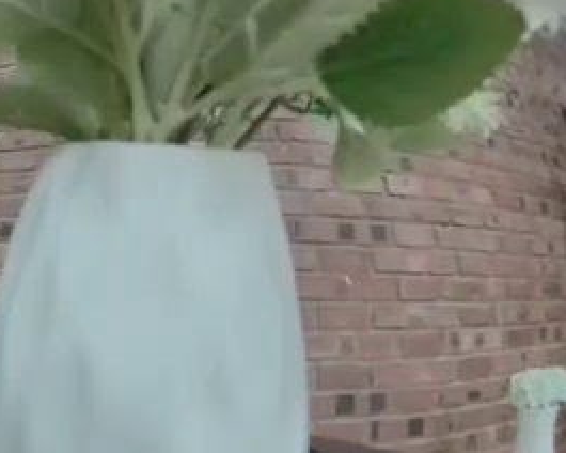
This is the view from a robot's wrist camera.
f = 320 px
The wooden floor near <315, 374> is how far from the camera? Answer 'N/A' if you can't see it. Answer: N/A
Relative to the spot at pixel <54, 347>, how far back does the spot at pixel <312, 370> sit? Answer: approximately 59.6 cm
Can you see a white vase? Return a boolean. Answer: true
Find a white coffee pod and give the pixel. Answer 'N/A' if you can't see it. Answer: N/A
Say the depth of the spot at pixel <364, 336>. Answer: approximately 69.1 cm
